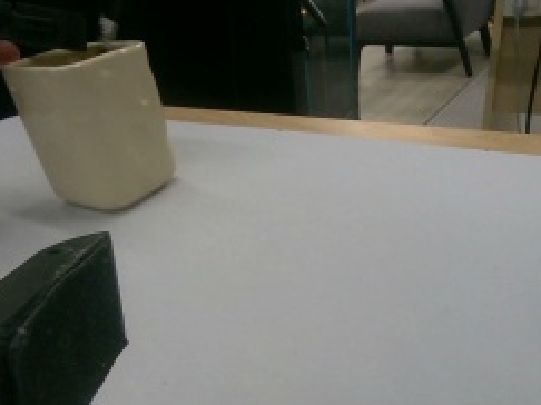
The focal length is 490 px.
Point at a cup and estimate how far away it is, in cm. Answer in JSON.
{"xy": [85, 94], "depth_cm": 31.9}
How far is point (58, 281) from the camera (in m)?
0.074
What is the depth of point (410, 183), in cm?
36.5
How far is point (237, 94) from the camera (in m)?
1.560
